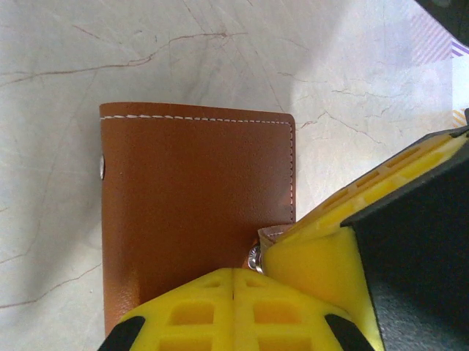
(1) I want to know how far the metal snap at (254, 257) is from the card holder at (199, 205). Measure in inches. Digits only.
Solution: 1.2
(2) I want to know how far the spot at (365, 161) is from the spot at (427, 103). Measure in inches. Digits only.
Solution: 7.7
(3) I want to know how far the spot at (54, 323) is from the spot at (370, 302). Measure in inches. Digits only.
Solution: 3.0
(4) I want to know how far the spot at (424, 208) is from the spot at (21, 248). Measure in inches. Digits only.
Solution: 3.5
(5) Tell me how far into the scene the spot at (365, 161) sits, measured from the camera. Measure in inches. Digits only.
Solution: 8.3
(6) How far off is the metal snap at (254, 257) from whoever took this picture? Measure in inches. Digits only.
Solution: 4.0
